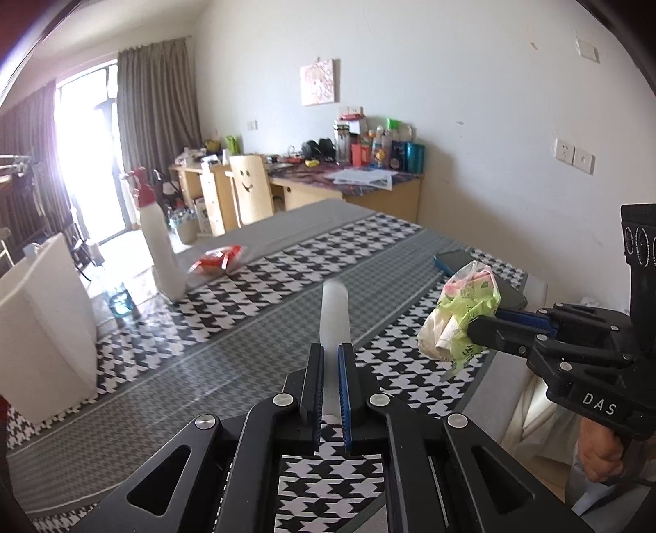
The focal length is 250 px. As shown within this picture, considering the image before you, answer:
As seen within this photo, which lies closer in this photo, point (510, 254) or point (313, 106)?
point (510, 254)

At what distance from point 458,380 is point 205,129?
3.65 metres

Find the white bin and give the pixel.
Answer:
(45,324)

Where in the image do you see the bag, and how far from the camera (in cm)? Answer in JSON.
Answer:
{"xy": [459, 316], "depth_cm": 14.7}

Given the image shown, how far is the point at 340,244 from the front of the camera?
445 mm

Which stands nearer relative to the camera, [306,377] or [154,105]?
[306,377]

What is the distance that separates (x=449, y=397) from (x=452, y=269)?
0.694ft

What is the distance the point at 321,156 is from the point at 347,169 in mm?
279

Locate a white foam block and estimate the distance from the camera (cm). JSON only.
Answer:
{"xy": [335, 318], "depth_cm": 15.5}

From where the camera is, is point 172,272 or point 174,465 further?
point 172,272

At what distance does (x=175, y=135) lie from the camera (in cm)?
250.5

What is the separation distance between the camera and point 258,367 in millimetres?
237

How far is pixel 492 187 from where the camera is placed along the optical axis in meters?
0.85

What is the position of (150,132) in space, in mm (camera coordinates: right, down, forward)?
(-2370, -2026, 2229)

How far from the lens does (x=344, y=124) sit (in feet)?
3.44

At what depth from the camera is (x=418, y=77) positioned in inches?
31.57

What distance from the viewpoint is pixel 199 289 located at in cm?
34.6

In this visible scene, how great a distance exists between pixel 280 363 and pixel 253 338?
0.05 meters

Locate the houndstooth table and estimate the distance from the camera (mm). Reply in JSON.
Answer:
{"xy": [246, 328], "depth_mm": 282}

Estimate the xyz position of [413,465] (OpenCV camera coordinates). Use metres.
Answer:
(0.023, 0.048, 0.052)

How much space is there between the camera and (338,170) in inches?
40.03
